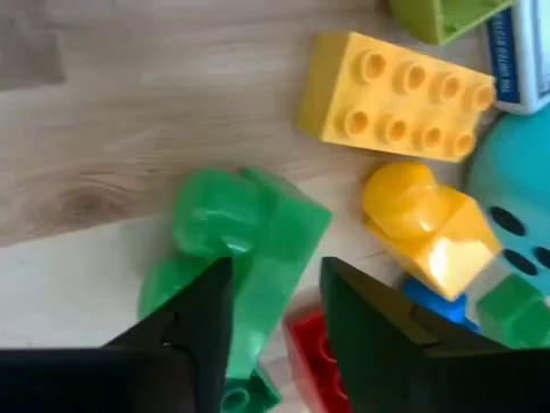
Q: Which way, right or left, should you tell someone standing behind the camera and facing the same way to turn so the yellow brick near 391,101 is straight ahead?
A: right
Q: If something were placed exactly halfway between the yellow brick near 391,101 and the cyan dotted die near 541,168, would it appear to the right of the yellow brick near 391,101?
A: yes
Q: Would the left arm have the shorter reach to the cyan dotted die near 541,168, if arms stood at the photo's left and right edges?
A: no
